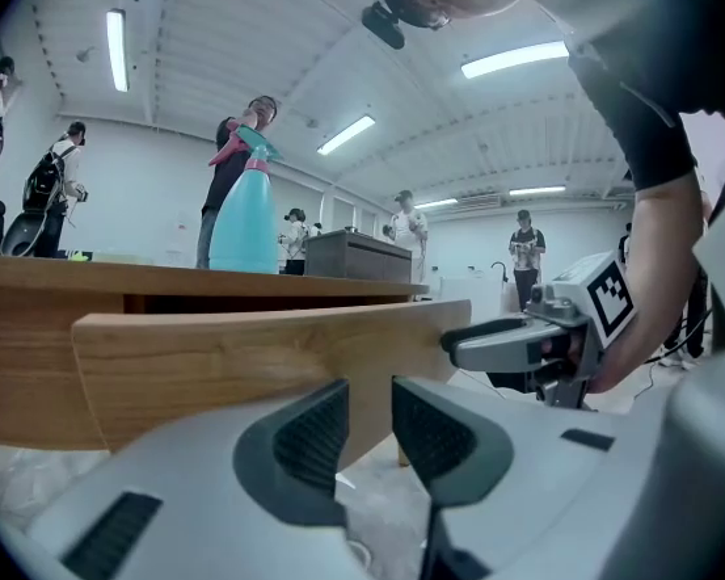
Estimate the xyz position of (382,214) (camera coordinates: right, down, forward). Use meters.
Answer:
(0.536, -2.086, 5.240)

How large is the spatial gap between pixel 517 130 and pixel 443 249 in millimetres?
3361

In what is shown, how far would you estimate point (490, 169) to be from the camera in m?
3.061

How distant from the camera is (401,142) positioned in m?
2.747

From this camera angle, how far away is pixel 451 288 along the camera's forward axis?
212.9 centimetres

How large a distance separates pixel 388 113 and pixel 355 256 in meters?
2.461

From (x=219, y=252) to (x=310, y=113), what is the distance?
3.194 meters

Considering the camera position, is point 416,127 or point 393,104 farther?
point 416,127

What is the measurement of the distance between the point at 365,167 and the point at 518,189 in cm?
304.7

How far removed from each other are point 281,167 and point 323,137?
3.714 ft

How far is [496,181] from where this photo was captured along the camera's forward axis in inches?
124.14

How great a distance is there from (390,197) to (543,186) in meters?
3.580

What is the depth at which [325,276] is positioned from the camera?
1.207 meters

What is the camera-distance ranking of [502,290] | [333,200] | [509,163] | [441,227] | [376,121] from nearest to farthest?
[502,290]
[376,121]
[509,163]
[333,200]
[441,227]

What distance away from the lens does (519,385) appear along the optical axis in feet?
0.516

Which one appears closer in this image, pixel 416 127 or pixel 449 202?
pixel 416 127

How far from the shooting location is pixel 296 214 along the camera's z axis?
271.1cm

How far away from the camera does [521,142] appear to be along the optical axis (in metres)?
2.121

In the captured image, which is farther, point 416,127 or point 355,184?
point 355,184

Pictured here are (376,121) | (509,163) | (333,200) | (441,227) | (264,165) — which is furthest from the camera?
(441,227)

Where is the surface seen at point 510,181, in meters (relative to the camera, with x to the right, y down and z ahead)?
(2.966, -2.171, 3.098)

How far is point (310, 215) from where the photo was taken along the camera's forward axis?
3955 millimetres

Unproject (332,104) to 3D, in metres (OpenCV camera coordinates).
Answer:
(-0.417, -2.439, 2.015)
